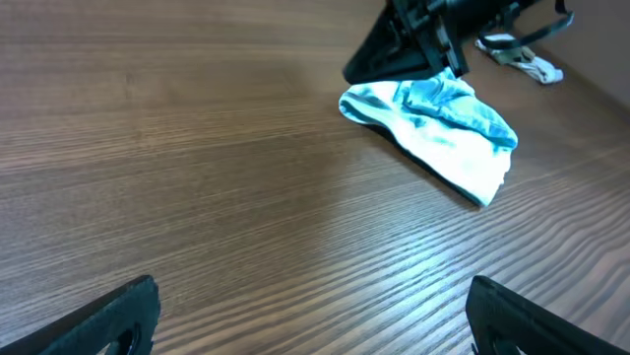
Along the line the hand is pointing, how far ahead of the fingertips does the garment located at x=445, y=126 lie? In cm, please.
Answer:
around 28.6 centimeters
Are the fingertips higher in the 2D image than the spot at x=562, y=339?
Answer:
yes
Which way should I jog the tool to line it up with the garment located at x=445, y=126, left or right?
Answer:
right
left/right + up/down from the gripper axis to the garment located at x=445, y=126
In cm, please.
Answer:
15.0 centimeters to the right, then 3.6 centimeters down
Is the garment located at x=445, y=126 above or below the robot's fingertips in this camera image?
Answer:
above
